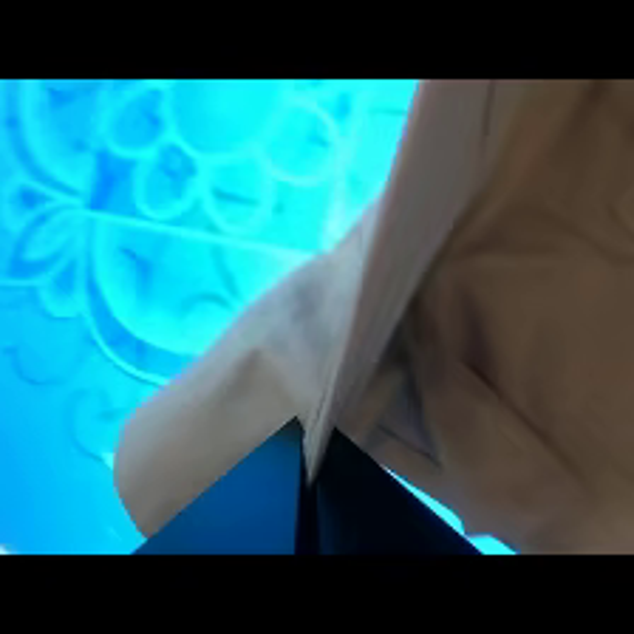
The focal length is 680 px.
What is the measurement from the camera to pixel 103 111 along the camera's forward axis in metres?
0.39
